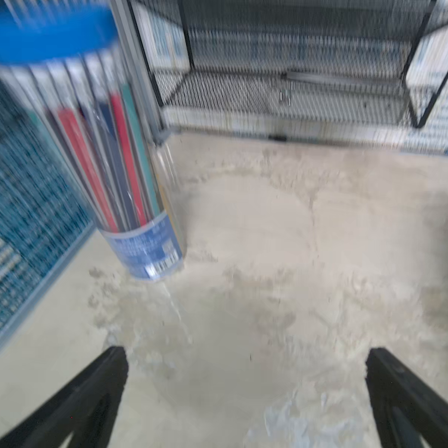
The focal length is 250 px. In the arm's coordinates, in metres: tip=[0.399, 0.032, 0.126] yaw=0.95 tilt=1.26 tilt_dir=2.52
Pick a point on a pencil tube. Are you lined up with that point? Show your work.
Pencil tube: pixel (104, 163)
Going straight down, the gripper lands at: (257, 418)
Gap right in the picture ~ -0.092 m
Gap up in the picture ~ 0.104 m
Picture right, in the arm's axes = (cos(yaw), sin(yaw)) = (cos(0.95), sin(0.95)) = (0.582, 0.813)
Picture up, in the arm's axes = (-sin(yaw), cos(yaw)) = (-0.813, 0.582)
Move = gap right * picture right + gap up * picture up = -0.092 * (0.582, 0.813) + 0.104 * (-0.813, 0.582) = (-0.138, -0.014) m
Target = tip + move = (0.399, 0.032) + (-0.138, -0.014) = (0.261, 0.018) m
Length of the move = sqrt((-0.138)**2 + (-0.014)**2) = 0.139 m
Lined up (within 0.02 m)? 0.139 >= 0.02, so no
